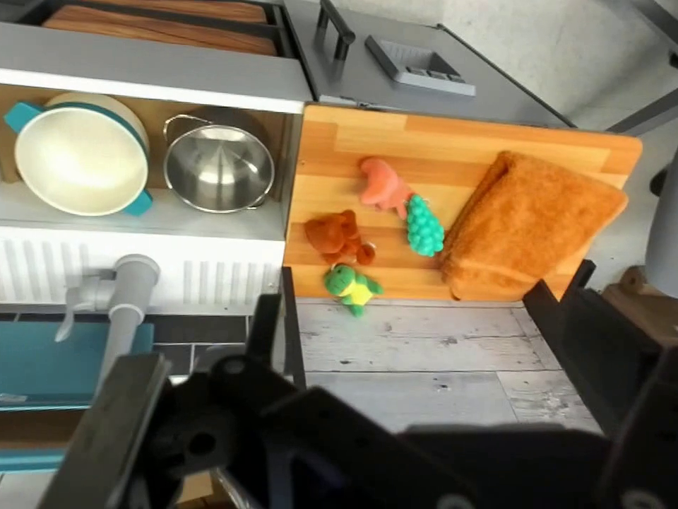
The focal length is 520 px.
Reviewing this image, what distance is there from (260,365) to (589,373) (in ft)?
0.314

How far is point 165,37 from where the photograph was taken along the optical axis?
2.137 ft

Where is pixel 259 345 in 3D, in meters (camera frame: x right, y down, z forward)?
(-0.019, 0.022, 0.125)

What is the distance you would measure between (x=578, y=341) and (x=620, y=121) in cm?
114.7

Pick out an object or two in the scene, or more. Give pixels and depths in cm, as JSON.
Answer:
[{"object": "desk", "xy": [454, 136], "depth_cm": 55.0}]

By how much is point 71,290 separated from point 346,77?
0.384m

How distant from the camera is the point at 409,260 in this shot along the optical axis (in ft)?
2.074

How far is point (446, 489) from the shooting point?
0.071 meters

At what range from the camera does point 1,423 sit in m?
0.484

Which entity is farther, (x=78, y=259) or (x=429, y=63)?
(x=429, y=63)

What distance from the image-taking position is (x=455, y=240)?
599 mm

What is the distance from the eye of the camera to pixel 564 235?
606 millimetres

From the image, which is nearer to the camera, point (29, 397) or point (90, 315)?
point (29, 397)

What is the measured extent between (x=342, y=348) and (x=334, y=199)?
0.171 meters

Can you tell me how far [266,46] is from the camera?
70.1 centimetres

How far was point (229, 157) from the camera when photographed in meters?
0.591

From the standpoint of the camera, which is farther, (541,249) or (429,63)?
(429,63)

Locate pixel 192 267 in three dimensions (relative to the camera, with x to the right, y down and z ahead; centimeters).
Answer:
(-16.8, 1.5, 59.5)
